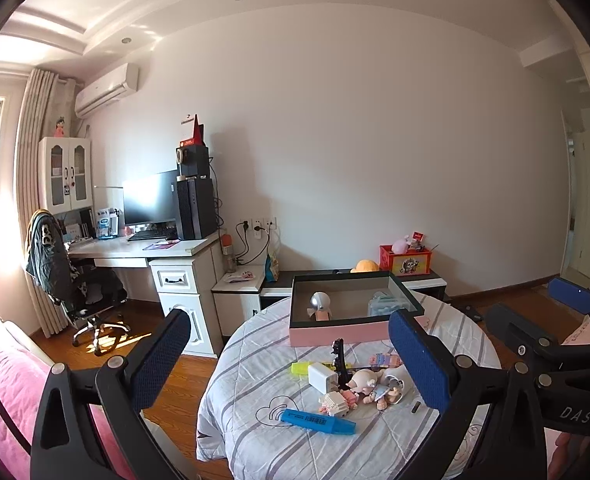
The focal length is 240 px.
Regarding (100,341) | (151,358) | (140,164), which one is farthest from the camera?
(140,164)

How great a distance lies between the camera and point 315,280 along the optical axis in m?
0.663

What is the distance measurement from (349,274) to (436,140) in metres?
1.490

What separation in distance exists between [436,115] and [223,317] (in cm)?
212.4

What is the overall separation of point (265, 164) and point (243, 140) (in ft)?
0.803

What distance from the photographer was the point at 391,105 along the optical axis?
56.78 inches

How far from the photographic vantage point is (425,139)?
1475 mm

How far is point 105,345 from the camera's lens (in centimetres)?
128.2

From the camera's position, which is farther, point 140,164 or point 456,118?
point 140,164

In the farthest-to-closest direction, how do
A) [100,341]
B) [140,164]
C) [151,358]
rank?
[140,164] > [100,341] > [151,358]

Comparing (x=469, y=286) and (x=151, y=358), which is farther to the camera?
(x=469, y=286)

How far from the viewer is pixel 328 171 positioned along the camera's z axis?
1575 mm

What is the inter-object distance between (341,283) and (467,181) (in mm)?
1624

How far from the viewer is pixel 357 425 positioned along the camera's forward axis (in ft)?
0.817

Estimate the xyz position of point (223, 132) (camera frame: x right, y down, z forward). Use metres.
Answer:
(-0.507, -0.773, 1.550)

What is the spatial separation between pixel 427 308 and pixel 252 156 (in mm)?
1439

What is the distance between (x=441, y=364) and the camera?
64 millimetres

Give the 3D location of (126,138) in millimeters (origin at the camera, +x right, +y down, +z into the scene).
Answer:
(-1481, -904, 1587)

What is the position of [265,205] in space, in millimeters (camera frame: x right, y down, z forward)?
(-202, -242, 1644)

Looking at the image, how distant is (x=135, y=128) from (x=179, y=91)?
0.508 meters

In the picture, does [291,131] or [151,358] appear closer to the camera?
[151,358]

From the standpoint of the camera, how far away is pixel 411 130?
57.93 inches

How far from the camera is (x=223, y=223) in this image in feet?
5.534
